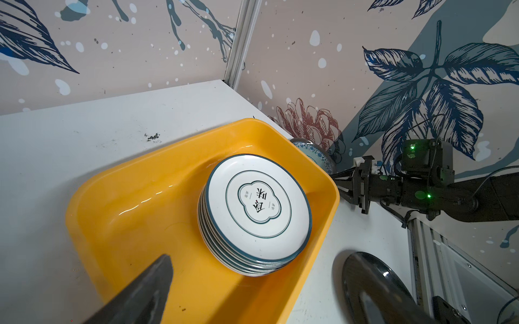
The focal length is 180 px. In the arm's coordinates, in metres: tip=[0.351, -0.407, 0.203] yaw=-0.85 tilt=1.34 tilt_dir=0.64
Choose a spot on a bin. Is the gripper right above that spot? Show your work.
Bin: pixel (126, 224)
Spot straight below the gripper: below the picture
Gap right in the picture ≈ -0.124 m
Gap up in the picture ≈ 0.093 m
Picture right, in the arm's axes = (cos(yaw), sin(yaw)) = (cos(-0.85), sin(-0.85)) = (0.660, -0.751)
Picture up, in the arm's axes = (-sin(yaw), cos(yaw)) = (0.751, 0.660)
Move = gap right · picture right + gap up · picture up = -0.124 · (0.660, -0.751) + 0.093 · (0.751, 0.660) = (-0.012, 0.155) m
Target = tip + move = (0.351, -0.407) + (-0.012, 0.155) = (0.339, -0.252) m
Length of the move = √((-0.012)² + 0.155²) = 0.155 m
Lined up (within 0.02 m)? 0.155 ≥ 0.02, so no
